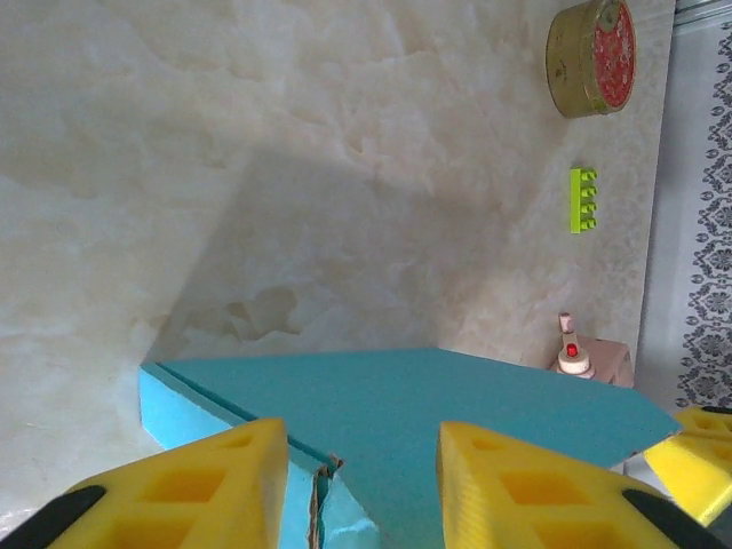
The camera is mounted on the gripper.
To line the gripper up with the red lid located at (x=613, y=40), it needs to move 219 millimetres right.
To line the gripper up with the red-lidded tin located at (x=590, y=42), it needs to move 187 millimetres right.
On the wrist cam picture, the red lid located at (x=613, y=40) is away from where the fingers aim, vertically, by 88 millimetres up.
